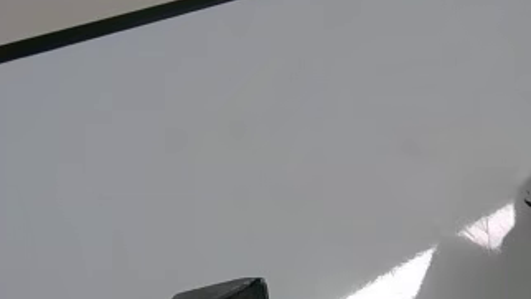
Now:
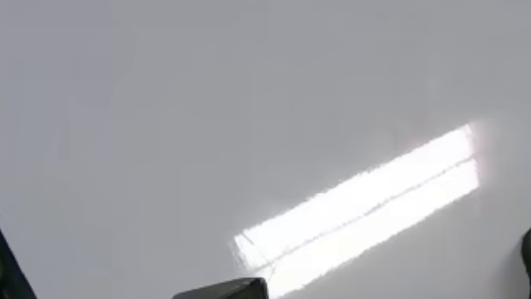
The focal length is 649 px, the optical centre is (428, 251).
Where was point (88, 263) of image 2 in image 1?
out of view
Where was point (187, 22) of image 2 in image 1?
[228, 203]
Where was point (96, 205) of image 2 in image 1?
out of view
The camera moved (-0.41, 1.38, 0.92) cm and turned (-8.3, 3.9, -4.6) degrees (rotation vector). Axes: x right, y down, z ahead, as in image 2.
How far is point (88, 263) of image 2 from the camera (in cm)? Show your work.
Match in image 1: out of view, so can't triangulate
Depth by eye ≈ 13.3 cm
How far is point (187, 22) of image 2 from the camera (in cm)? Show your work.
Match in image 1: (228, 203)
Lens distortion: small
With the camera's turn undone = (228, 203) rotated by (8.3, -3.9, 4.6) degrees = (182, 86)
Shift in y = 86 - 22 = 64 px
Pixels from centre = 86 - 251 = -165 px
Depth = (focal length * move down - pixels from centre * move ahead) / shift = (649 * 1.38 - (-165) * 0.92) / 64 = (895.62 - (-151.8)) / 64 = 1047.42 / 64 = 16.4 cm
